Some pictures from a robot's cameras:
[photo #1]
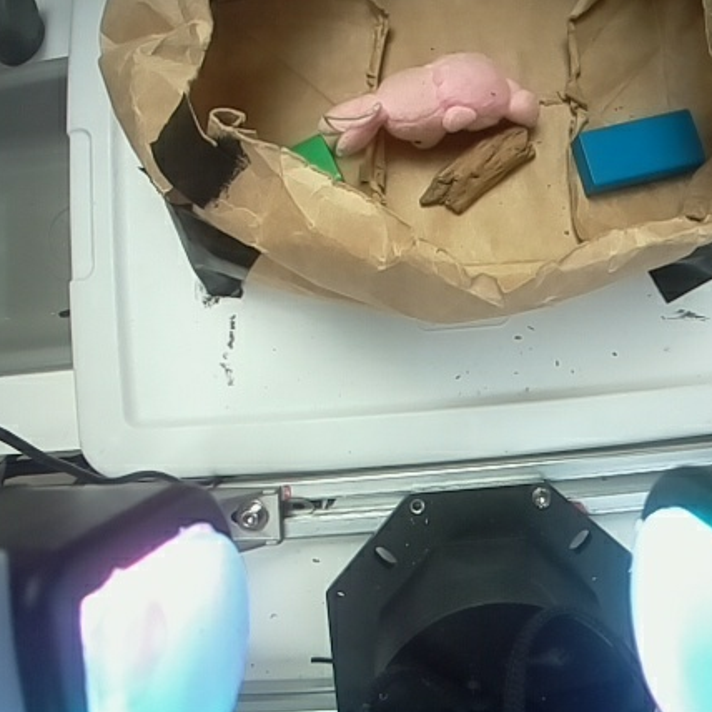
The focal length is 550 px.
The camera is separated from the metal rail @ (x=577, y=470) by 27 cm.
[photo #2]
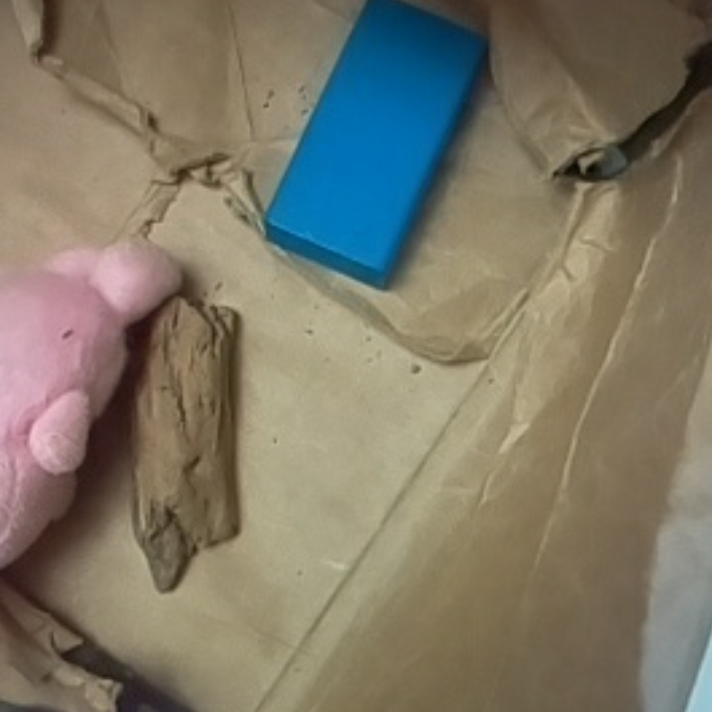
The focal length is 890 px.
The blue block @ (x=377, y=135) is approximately 3 cm in width.
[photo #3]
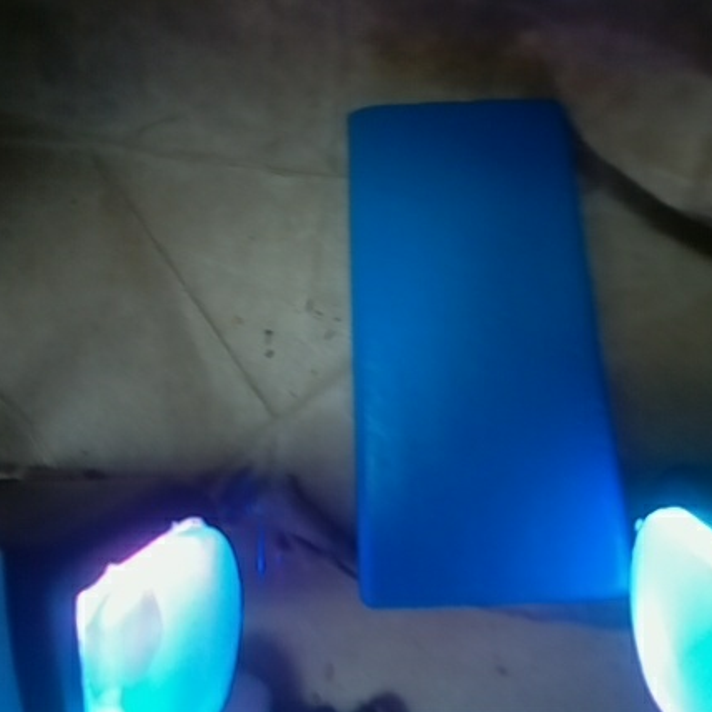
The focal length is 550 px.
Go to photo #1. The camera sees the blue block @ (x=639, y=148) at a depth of 27 cm.
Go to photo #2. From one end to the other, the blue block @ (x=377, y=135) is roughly 6 cm.
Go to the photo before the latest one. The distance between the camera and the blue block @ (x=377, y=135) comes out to 20 cm.
